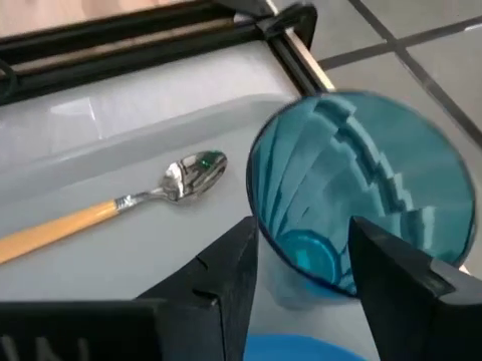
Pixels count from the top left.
Within the frame, could more equal-width items be lined up side by side to the right of the handle than to its left? Answer in JSON.
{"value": "yes"}
In standard image coordinates, is the x value of the handle less than half the image width? Answer in JSON.
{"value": "yes"}
